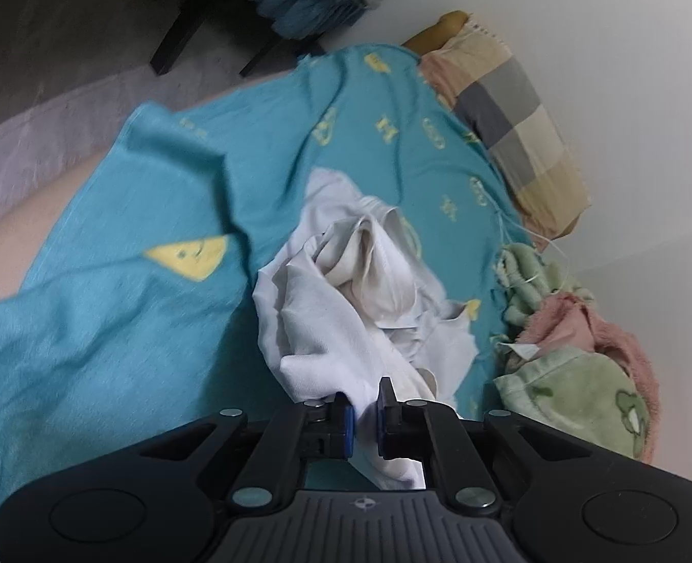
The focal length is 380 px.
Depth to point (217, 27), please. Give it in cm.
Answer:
94.9 cm.
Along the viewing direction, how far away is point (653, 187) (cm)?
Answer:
104.0 cm.
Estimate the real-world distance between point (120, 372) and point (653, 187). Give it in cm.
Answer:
158.0 cm.
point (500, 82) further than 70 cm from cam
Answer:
Yes.
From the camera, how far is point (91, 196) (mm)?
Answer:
238 mm.
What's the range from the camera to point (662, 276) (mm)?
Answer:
1034 mm.
